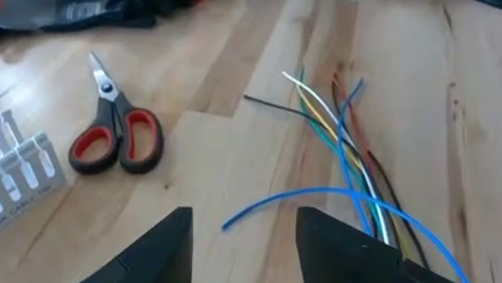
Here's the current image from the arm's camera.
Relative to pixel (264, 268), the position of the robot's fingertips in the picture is higher.
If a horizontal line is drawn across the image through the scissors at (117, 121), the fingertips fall below it.
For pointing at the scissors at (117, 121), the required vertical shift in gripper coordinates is down.
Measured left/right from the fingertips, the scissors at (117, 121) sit 0.087m left.
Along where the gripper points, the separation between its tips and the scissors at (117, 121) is 0.237m.
